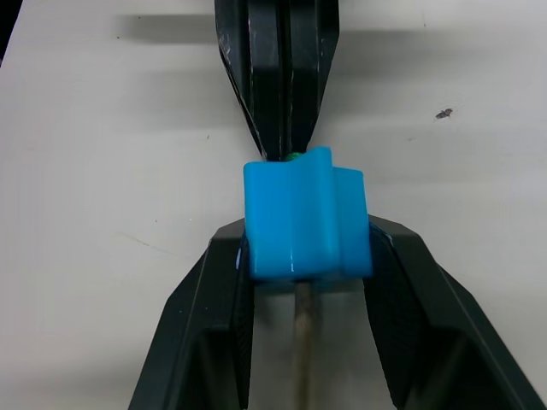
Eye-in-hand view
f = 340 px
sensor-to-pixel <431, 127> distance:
4.8 in.
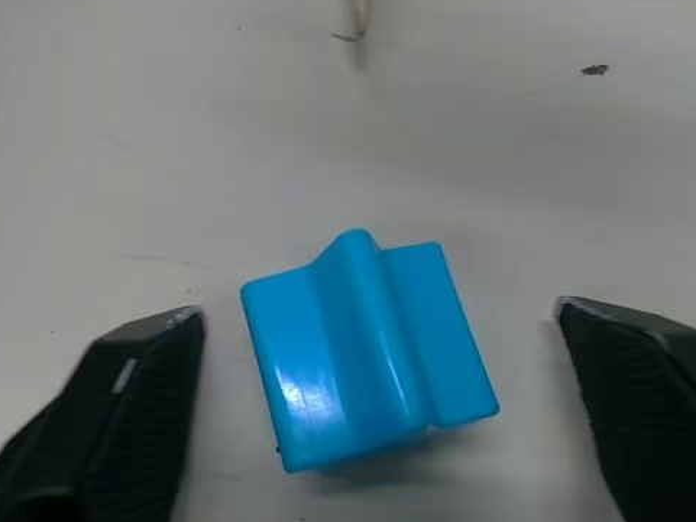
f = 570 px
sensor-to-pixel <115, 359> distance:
2.8 in.
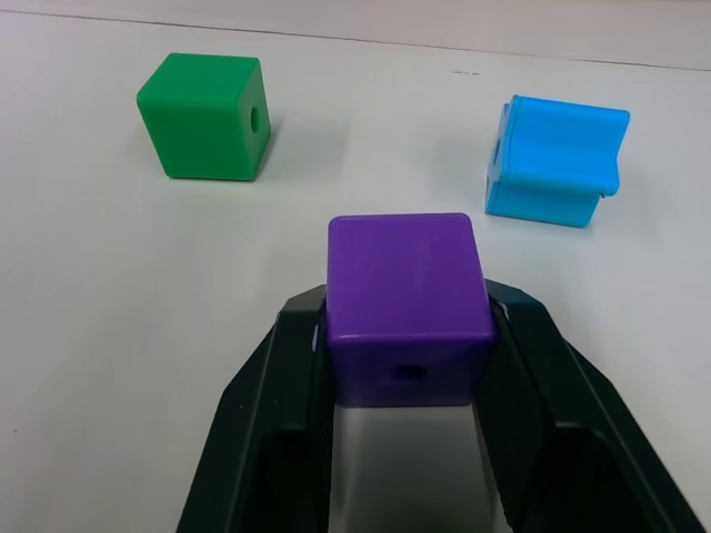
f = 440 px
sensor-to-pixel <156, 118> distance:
5.0 in.
